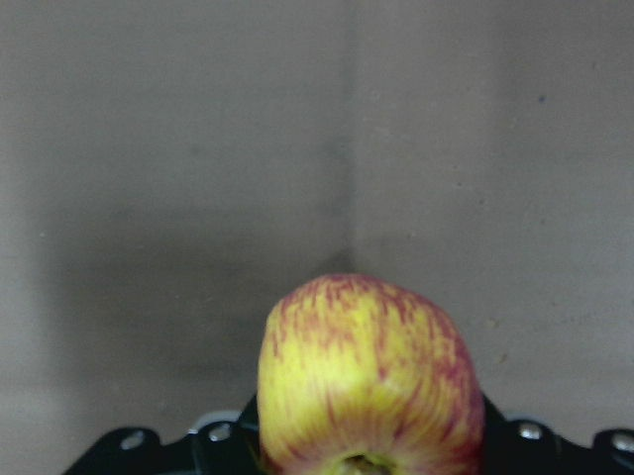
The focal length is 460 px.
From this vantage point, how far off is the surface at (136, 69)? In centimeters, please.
About 14.6 cm
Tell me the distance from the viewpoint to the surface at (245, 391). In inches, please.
About 6.5 in
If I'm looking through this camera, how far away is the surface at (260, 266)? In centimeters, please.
About 15.8 cm
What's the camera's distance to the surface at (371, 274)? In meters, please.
About 0.159 m
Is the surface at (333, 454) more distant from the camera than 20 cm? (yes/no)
No
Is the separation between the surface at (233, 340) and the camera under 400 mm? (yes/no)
Yes
